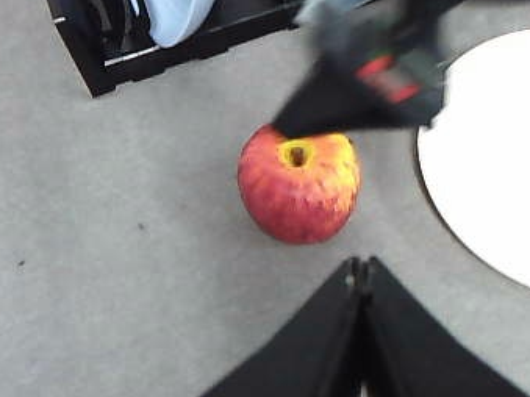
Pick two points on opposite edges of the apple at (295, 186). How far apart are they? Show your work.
True size: about 7.1 cm
Endpoints: (237, 179), (358, 194)
Apparent size = sqrt((358 - 237)^2 + (194 - 179)^2) = 122 px
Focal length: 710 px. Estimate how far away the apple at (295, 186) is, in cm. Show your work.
Distance from the camera = focal length * true size / apparent size = 710 * 7.1 / 122 = 41.3 cm
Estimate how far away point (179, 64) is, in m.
0.524
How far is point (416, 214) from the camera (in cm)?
46.1
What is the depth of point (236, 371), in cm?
8.9
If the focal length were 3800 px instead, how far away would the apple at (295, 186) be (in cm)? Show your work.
Distance from the camera = focal length * true size / apparent size = 3800 * 7.1 / 122 = 221.1 cm
